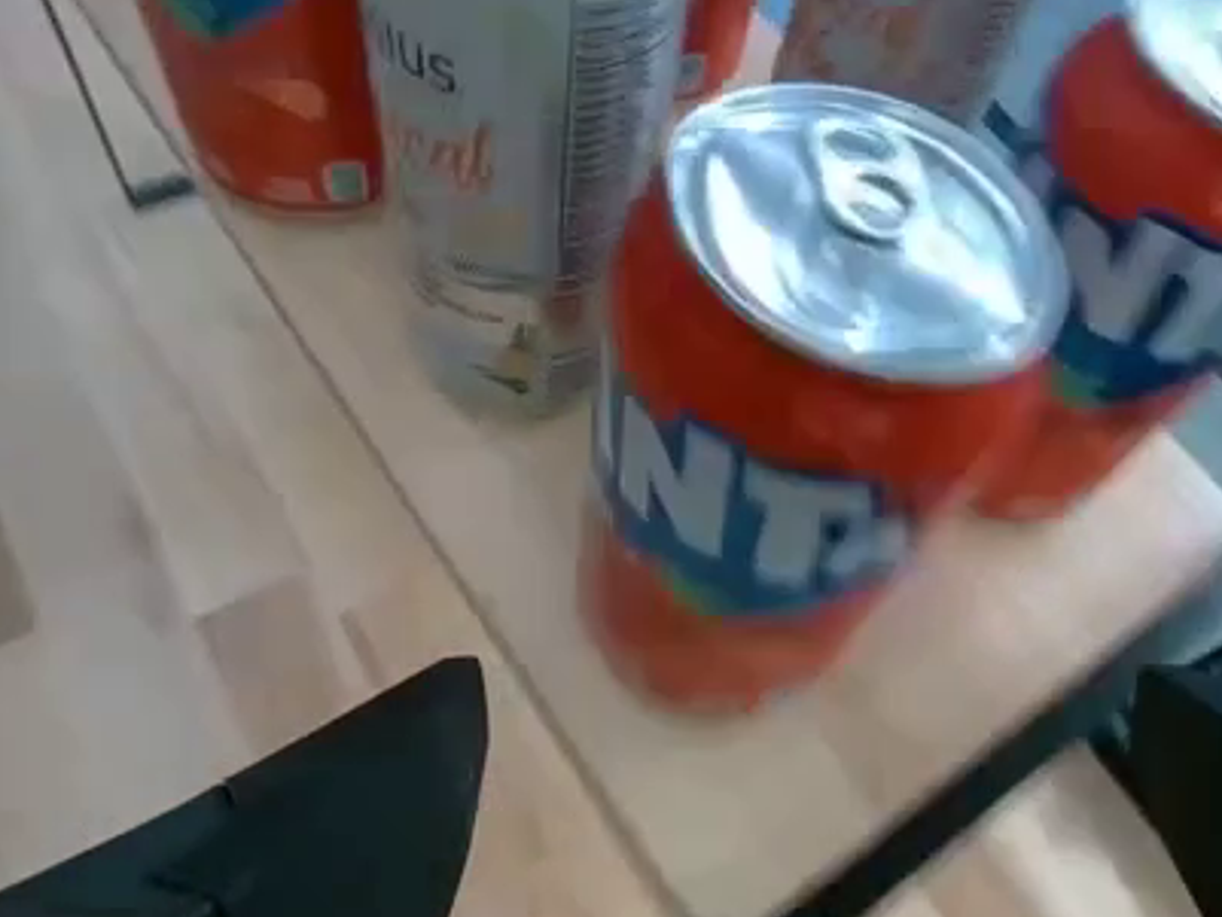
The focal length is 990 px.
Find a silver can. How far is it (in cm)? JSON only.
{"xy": [522, 68], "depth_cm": 16.0}
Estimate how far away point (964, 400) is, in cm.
13.2
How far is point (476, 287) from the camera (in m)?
0.21
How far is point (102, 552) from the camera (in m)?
0.36
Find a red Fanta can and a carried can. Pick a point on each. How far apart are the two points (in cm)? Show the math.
Red Fanta can: pixel (257, 41), depth ~ 21.5 cm
Carried can: pixel (839, 275), depth ~ 12.9 cm
Gap across the image ~ 14.0 cm
Depth gap = 21.5 - 12.9 = 8.6 cm
Straight-line distance = sqrt(gap across the image**2 + depth gap**2) = sqrt(14.0**2 + 8.6**2) = 16.4 cm
